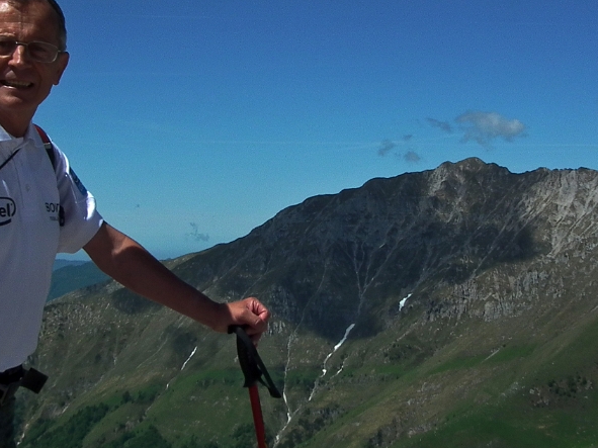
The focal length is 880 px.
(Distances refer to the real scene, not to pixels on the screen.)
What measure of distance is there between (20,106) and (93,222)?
4.03 ft

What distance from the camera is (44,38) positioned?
614 centimetres

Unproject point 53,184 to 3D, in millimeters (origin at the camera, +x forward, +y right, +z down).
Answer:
(6327, -1759, -292)

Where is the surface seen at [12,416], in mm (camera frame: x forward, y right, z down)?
(6380, -2007, 1328)

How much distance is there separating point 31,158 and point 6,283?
97 cm

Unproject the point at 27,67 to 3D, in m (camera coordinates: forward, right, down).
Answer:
(6.04, -1.88, -1.09)

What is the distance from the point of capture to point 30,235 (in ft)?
19.2

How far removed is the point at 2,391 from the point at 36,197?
4.24 feet

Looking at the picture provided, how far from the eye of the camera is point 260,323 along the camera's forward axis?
25.2 feet

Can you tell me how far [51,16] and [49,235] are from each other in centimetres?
156

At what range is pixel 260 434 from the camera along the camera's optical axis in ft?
24.3

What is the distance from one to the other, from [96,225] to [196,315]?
112cm

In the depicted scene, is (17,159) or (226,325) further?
(226,325)

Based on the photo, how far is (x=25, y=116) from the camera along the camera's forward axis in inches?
243

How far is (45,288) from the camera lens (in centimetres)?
609

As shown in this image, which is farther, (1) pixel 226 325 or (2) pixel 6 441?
(1) pixel 226 325

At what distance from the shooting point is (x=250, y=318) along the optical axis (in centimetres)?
763

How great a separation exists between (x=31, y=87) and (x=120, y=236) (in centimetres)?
174

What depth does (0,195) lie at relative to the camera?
18.8 ft

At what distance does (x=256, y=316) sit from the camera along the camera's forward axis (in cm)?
764
